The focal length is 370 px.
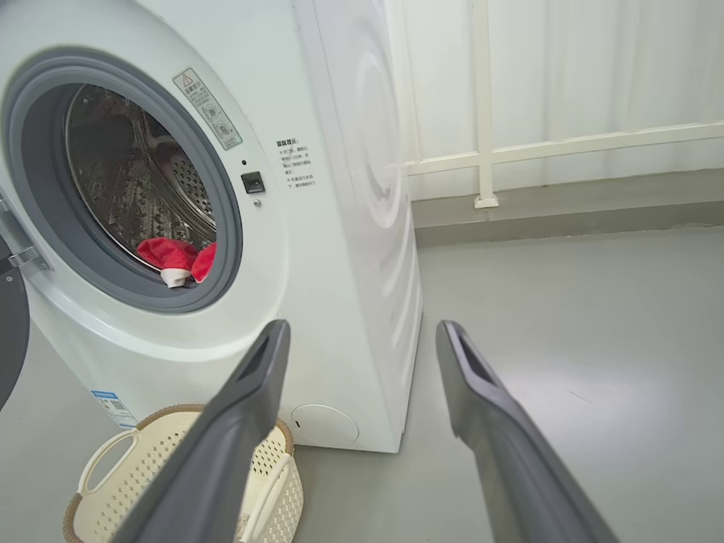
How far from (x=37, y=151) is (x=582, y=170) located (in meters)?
1.395

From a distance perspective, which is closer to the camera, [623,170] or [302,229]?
[302,229]

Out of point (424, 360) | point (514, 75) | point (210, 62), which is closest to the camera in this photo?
point (210, 62)

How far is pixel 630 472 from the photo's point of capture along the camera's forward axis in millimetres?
519

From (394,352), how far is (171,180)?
585 millimetres

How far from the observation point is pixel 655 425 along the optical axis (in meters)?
0.569

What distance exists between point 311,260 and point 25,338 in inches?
18.97

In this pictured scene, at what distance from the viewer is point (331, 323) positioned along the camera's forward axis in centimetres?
46.6

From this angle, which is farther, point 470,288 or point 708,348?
point 470,288

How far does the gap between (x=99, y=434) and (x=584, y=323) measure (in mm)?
1089

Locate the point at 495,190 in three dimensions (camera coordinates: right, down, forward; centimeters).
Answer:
(46.8, -28.3, 130.2)

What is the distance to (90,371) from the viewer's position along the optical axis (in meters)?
0.659

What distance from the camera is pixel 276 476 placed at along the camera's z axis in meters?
0.446

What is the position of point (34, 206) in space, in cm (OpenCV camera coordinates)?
(-45.9, -9.2, 49.4)

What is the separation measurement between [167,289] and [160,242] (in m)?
0.079

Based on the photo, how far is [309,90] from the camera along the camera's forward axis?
32.7 centimetres

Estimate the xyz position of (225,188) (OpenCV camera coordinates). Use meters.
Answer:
(-0.153, -0.094, 0.415)

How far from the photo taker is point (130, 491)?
54.9 cm

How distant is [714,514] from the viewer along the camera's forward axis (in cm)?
45.2

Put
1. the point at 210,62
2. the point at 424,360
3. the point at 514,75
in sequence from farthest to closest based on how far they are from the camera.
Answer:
1. the point at 514,75
2. the point at 424,360
3. the point at 210,62

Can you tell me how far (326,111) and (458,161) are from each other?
2.937 ft

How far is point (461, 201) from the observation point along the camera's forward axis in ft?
4.199

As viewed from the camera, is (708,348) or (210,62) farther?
(708,348)
